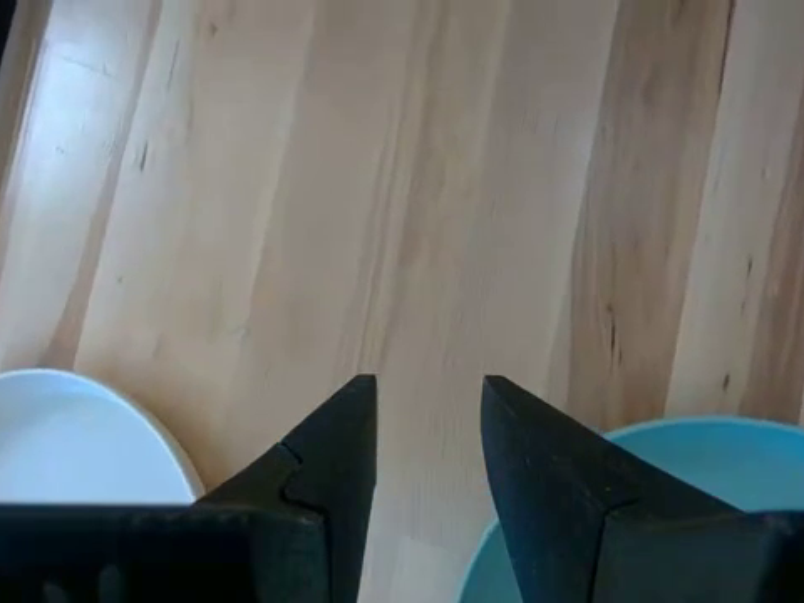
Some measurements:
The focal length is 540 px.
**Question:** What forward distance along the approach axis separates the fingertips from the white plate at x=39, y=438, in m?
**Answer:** Close to 0.131 meters.

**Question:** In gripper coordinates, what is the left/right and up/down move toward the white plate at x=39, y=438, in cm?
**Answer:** You'd move 18.3 centimeters to the left and 9.7 centimeters down.

